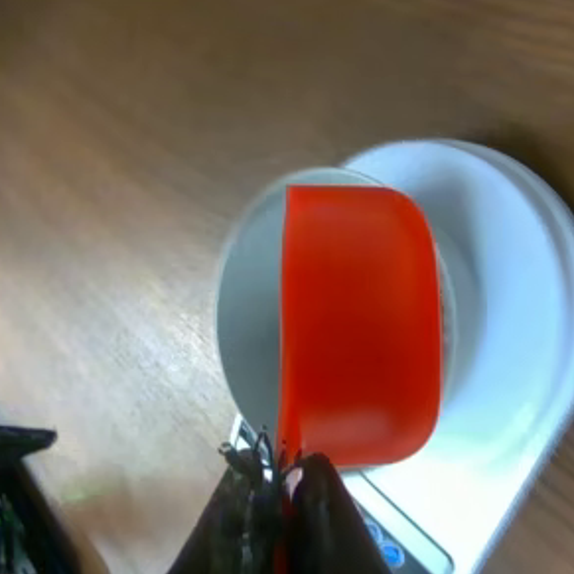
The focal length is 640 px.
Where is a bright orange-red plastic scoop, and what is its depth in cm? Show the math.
Pixel: (361, 306)
Endpoints: (283, 325), (441, 328)
Size in the image = √((441 - 283)² + (328 - 325)²) = 158 px
True size ≈ 3.0 cm
Depth = focal length × true size / size in the image = 640 × 3.0 / 158 = 12.2 cm
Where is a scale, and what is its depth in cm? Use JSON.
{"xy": [523, 306], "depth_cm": 24.4}
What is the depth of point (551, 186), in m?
0.278
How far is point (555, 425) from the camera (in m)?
0.253
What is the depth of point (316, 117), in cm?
37.0
